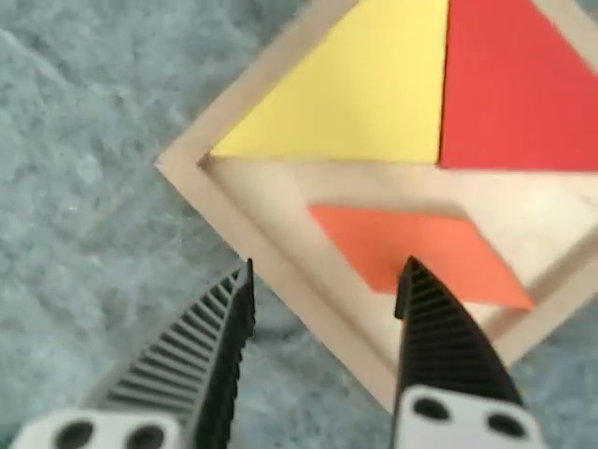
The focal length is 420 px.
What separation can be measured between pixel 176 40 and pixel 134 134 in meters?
0.031

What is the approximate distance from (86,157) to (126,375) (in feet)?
0.250

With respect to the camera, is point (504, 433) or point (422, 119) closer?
point (504, 433)

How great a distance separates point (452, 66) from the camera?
11.8 cm

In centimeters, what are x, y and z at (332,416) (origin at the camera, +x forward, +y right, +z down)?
(14.0, 1.4, 6.5)

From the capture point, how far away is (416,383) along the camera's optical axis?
8.1 centimetres

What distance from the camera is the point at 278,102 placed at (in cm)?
12.2

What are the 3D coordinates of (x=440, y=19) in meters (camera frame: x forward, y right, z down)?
(0.117, 0.041, -0.055)

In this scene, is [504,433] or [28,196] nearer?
[504,433]

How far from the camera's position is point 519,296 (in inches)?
5.06

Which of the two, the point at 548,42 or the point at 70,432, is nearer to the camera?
the point at 70,432

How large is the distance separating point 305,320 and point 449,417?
0.064m

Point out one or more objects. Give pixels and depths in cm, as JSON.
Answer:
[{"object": "tray", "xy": [225, 210], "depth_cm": 12.8}]

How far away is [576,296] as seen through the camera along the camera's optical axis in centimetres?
12.6

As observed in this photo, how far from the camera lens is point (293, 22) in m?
0.120

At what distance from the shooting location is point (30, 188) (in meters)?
0.134

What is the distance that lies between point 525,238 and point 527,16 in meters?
0.063

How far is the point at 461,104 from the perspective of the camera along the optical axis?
119 mm
